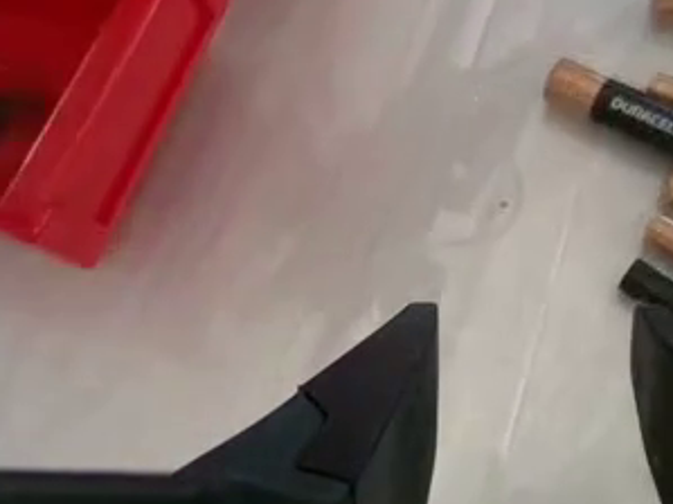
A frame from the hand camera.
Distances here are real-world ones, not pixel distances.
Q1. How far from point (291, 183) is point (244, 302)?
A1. 39 mm

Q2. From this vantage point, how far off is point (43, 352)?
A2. 228 mm

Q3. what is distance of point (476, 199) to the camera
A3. 211 mm

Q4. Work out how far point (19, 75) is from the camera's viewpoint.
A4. 268 mm

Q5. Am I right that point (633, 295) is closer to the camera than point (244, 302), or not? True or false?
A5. true

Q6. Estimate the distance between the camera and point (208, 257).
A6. 226 mm

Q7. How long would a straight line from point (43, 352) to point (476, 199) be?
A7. 134 mm

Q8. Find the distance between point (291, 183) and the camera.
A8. 229 mm

